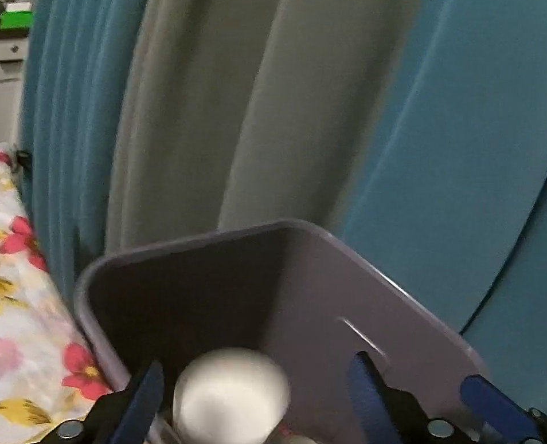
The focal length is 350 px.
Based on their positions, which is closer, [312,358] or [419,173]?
[419,173]

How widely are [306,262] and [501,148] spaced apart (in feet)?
0.669

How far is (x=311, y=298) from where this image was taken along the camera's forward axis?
1.098ft

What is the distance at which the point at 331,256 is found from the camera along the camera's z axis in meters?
0.317

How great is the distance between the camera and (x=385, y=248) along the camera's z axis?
0.297m

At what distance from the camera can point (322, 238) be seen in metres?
0.319

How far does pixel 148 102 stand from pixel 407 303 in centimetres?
30.7

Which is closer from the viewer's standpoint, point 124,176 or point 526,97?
point 526,97

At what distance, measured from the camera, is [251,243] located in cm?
28.8

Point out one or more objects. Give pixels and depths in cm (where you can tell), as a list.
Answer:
- purple bin (399, 298): 27.9 cm
- white checked cup (229, 408)

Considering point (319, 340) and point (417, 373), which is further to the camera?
point (319, 340)

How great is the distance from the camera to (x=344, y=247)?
31.3cm

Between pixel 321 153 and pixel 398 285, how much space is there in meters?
0.135

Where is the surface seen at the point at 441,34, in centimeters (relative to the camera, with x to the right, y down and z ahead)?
(12.9, -15.1, 22.1)

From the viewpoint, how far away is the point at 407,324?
275mm

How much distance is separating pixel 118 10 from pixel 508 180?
44.5 cm

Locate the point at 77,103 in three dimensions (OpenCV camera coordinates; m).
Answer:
(-0.331, -0.217, 0.512)

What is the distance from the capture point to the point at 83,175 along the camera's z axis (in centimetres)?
45.9
